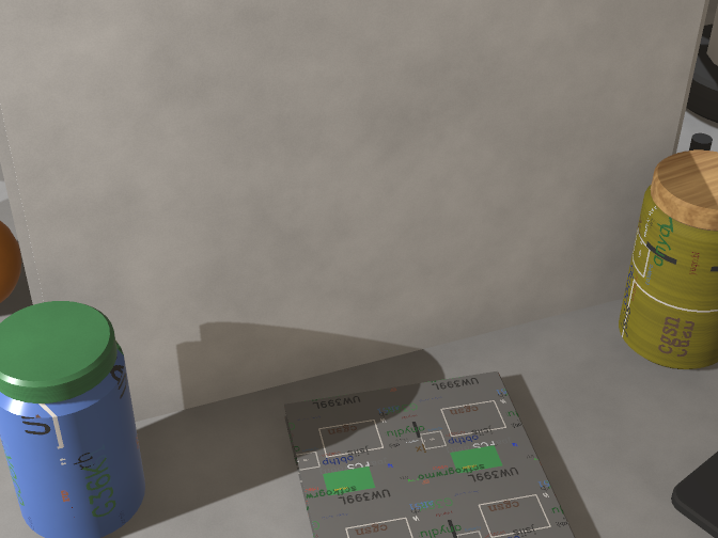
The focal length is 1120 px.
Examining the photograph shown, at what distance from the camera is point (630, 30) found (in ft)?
2.090

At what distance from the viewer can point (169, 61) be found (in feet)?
1.792

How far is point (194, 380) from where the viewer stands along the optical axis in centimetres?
67.9

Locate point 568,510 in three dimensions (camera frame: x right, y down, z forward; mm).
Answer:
(118, 136, 631)

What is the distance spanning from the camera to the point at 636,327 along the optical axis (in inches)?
28.16

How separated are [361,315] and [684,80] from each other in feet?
0.791

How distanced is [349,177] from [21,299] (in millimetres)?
277

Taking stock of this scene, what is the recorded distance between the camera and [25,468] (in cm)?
57.2

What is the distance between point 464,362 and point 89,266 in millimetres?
253

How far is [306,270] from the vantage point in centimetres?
65.8

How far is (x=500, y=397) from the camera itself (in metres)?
0.684

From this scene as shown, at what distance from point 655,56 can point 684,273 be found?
130 mm

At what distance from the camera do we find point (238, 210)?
0.615m

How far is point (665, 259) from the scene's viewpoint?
671 mm

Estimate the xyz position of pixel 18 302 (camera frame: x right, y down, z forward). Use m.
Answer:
(-0.233, 0.023, 0.768)

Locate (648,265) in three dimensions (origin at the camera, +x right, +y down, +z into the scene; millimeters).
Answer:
(176, -2, 685)
